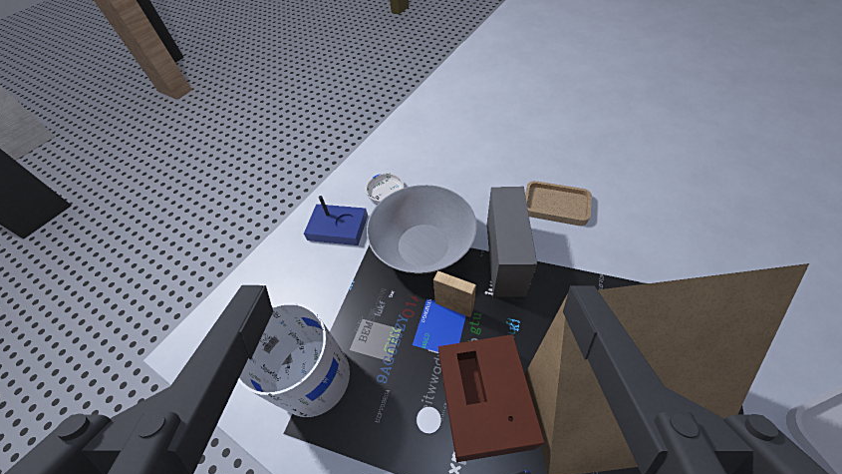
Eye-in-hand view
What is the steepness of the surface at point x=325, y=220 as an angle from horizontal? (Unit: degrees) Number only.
2

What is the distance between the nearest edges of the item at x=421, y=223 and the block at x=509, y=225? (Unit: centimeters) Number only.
1.8

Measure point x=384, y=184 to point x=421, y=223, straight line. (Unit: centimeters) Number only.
10.0

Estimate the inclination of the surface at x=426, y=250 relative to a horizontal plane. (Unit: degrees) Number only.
0

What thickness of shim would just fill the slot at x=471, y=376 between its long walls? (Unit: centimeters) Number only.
1.9

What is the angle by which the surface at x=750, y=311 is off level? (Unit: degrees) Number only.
65

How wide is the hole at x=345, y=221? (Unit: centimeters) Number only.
2.7

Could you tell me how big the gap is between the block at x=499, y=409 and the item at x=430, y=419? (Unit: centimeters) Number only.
0.8

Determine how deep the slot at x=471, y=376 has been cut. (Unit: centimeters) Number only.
2.3

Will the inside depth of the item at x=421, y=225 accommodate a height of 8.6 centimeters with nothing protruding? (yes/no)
No.

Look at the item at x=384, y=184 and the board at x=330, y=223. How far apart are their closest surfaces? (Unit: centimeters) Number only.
2.0

